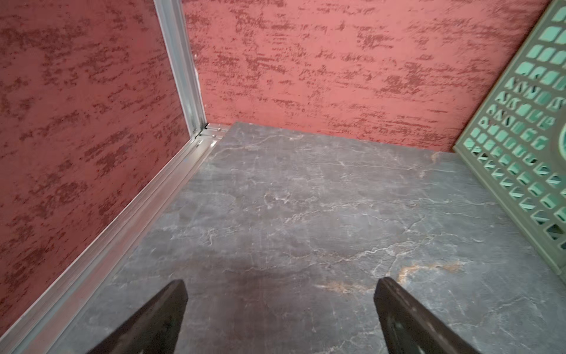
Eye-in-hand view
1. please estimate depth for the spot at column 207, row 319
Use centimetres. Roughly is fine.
Approximately 18 centimeters
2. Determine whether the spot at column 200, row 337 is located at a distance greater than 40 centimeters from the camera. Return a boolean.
False
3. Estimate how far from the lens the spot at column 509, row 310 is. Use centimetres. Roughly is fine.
Approximately 20 centimeters
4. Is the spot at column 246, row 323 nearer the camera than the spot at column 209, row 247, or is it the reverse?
The spot at column 246, row 323
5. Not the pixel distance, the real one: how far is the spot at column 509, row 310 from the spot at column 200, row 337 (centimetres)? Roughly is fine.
Approximately 30 centimeters
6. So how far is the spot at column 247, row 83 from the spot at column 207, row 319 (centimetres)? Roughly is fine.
Approximately 39 centimeters
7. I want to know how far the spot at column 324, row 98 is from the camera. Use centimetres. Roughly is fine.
Approximately 41 centimeters
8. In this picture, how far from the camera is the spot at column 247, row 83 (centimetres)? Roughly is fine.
Approximately 42 centimeters
